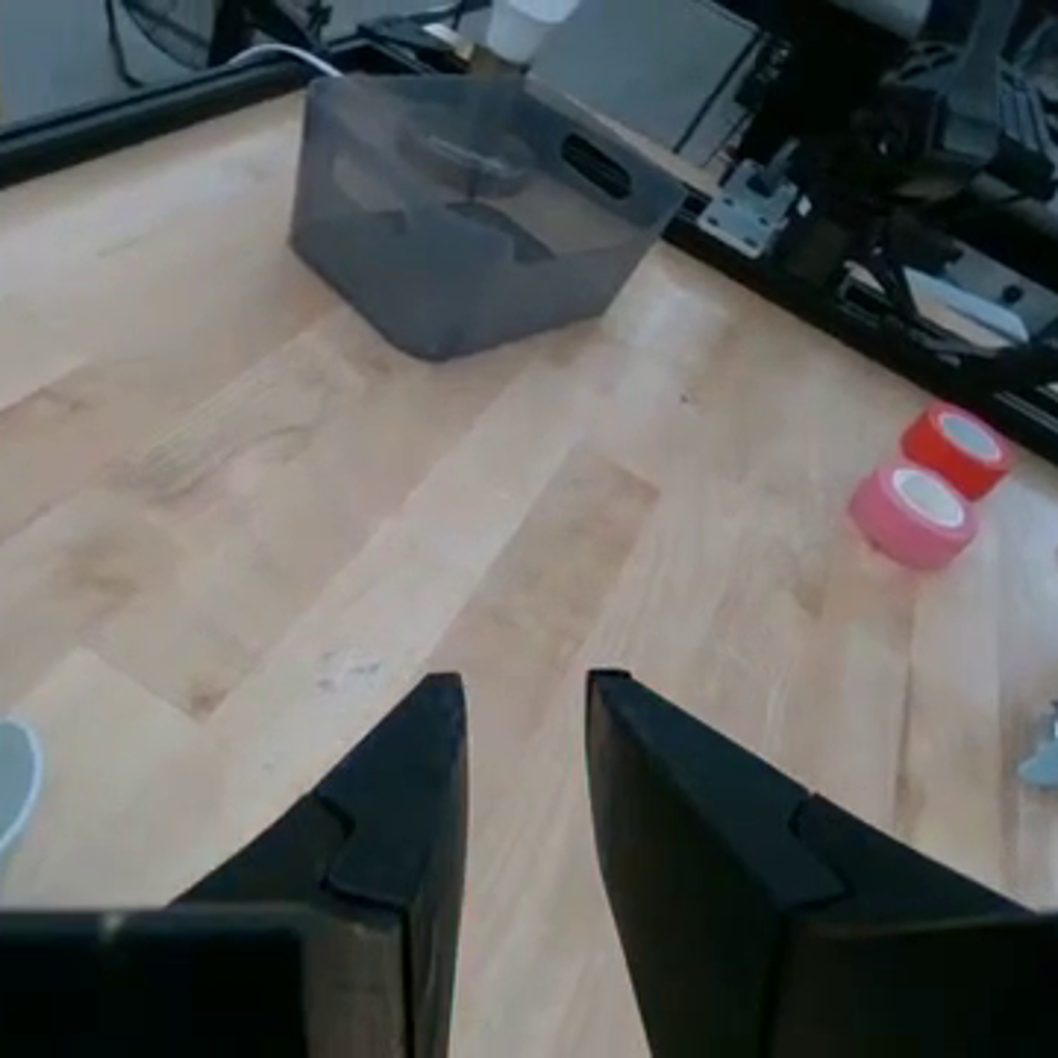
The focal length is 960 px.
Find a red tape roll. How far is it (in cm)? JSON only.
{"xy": [950, 442], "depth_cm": 55.9}
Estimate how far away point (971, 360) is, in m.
0.648
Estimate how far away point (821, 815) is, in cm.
7.1
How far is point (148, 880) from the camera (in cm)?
26.2
